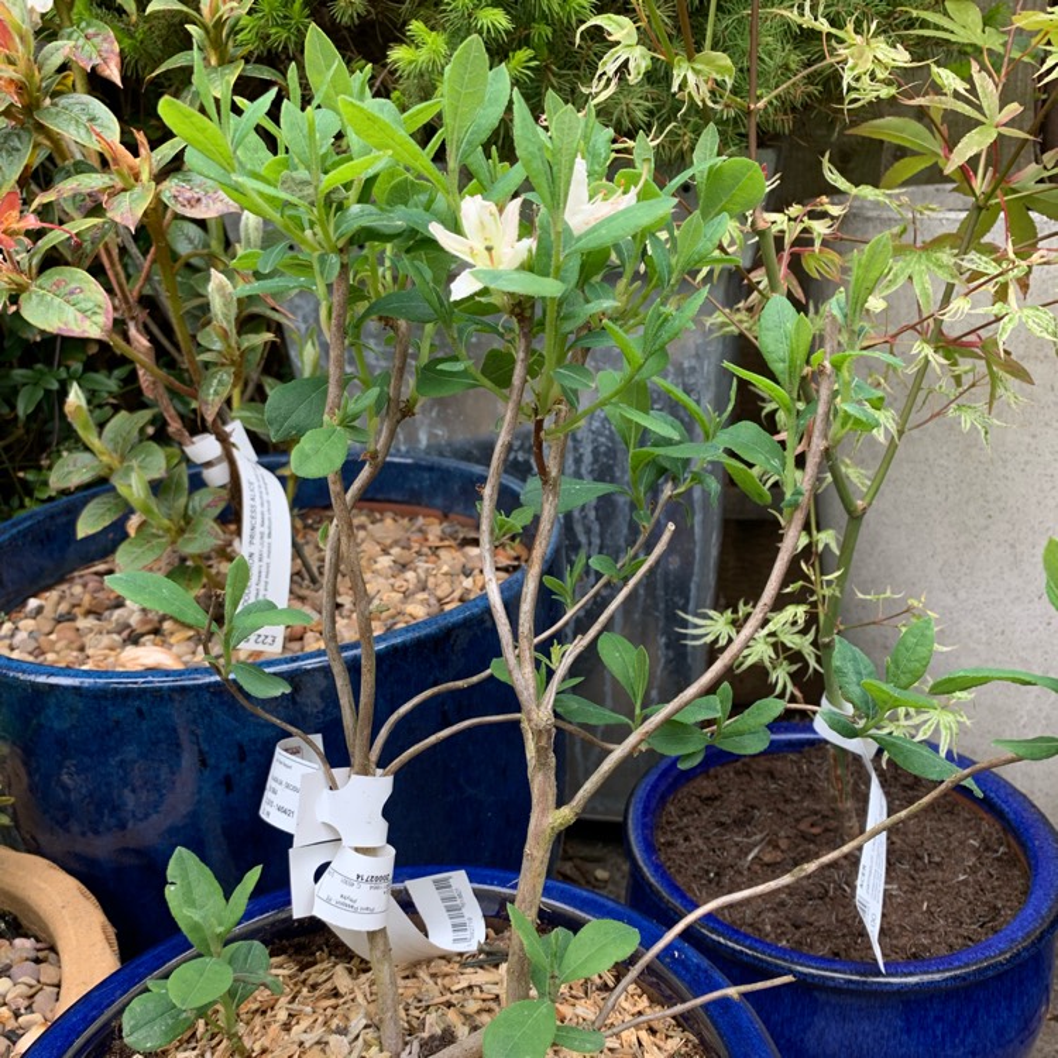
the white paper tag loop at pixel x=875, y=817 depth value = 44.8 inches
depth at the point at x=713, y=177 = 34.5 inches
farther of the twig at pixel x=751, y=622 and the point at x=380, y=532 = the point at x=380, y=532
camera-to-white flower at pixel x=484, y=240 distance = 31.7 inches
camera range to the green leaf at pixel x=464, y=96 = 31.7 inches
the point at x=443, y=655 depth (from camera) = 49.4 inches
